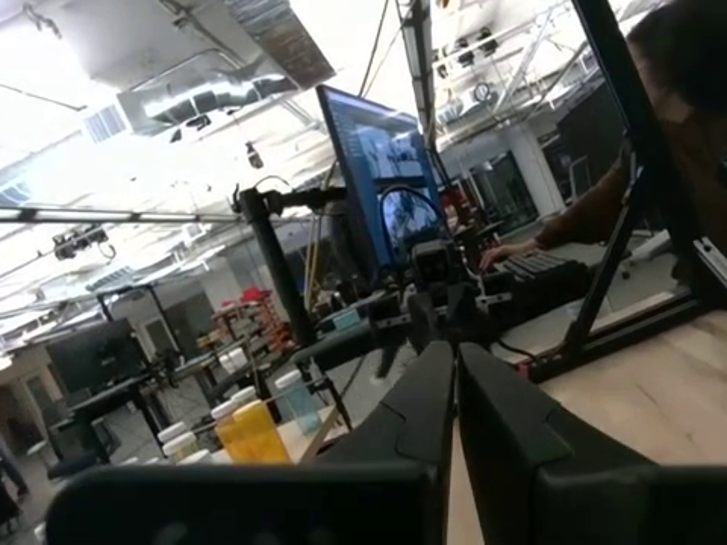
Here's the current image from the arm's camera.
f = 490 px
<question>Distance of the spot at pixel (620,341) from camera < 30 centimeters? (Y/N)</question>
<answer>N</answer>
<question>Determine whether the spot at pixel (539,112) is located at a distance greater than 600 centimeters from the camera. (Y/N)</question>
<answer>N</answer>
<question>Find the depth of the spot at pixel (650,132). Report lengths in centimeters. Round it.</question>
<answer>65 centimeters</answer>
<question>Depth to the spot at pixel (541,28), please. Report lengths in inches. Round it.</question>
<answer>156 inches</answer>
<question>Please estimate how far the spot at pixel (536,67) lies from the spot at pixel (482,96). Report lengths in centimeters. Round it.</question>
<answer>54 centimeters</answer>
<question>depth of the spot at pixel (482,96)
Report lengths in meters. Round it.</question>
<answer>4.09 meters</answer>
